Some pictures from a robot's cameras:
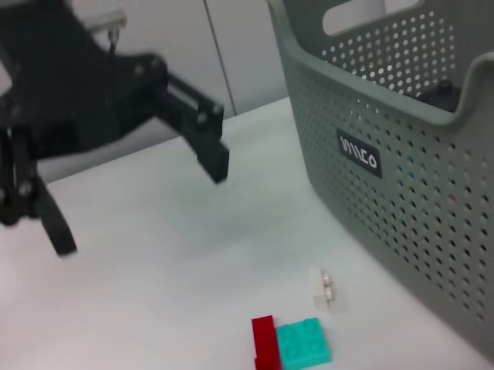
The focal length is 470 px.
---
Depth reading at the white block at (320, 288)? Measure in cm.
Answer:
That's 35 cm.
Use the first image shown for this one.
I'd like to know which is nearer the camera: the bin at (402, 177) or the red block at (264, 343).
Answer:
It's the bin.
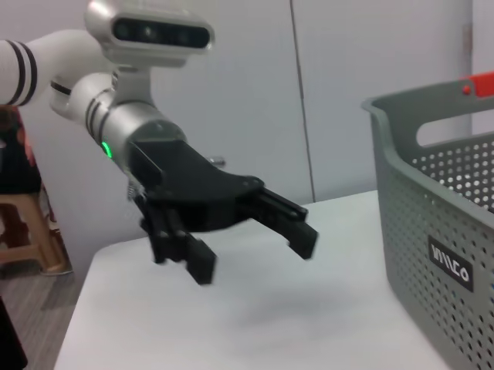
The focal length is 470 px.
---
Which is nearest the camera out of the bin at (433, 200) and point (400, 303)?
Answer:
The bin at (433, 200) is nearer the lens.
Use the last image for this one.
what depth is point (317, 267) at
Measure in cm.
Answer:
It's 56 cm away.
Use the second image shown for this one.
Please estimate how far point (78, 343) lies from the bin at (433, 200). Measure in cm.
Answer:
The distance is about 38 cm.
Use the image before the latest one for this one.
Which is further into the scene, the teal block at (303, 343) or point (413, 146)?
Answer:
Looks like the teal block at (303, 343).
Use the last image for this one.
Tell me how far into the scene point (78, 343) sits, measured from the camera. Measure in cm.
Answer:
That's 50 cm.
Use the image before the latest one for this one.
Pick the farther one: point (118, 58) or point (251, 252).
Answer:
That's point (251, 252).
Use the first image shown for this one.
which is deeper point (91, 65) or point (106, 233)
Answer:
My answer is point (106, 233).
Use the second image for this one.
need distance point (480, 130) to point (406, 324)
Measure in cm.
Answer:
They're about 44 cm apart.
